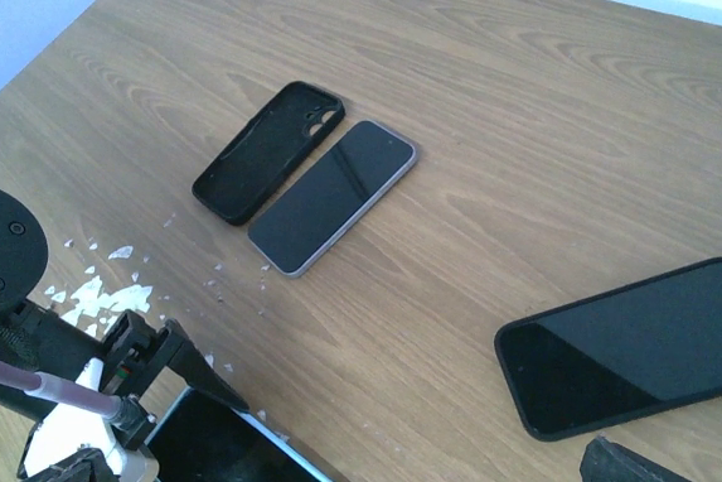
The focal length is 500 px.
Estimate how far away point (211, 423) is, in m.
0.349
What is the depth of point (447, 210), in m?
0.374
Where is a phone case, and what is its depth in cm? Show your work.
Location: (280, 135)
Edge pixels: (211, 210), (323, 91)
Apparent span = sqrt((323 - 211)^2 + (210 - 91)^2) = 163 px
Real span ≈ 15.3 cm
Depth = focal length * real span / apparent span = 500 * 15.3 / 163 = 46.9 cm
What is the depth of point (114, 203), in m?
0.498
